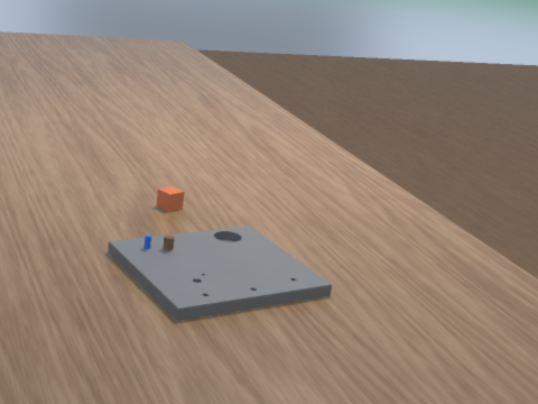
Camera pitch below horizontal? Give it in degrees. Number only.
19

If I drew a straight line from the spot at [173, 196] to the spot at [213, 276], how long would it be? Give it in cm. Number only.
24.5

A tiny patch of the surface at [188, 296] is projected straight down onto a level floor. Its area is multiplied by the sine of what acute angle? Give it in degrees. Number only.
90

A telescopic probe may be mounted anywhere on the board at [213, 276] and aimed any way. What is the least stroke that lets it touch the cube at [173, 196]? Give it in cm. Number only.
10.6

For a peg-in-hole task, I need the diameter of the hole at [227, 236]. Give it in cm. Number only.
3.6

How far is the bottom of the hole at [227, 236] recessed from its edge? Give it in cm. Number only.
1.0

